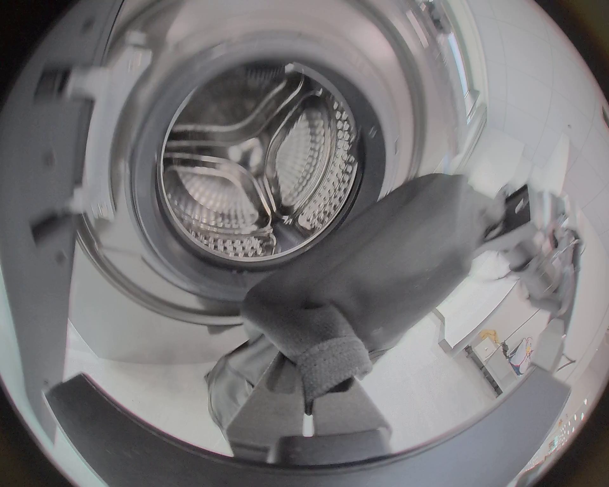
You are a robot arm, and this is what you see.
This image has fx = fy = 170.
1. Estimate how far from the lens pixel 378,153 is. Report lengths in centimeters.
Around 20.3 centimeters.
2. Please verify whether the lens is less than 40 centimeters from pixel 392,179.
Yes.
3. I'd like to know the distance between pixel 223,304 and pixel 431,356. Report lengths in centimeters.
roughly 158.4 centimeters
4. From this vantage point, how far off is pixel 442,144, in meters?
0.220 meters, roughly.
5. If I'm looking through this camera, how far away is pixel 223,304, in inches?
Its depth is about 9.2 inches.
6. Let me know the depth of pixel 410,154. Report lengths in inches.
8.3 inches or so.
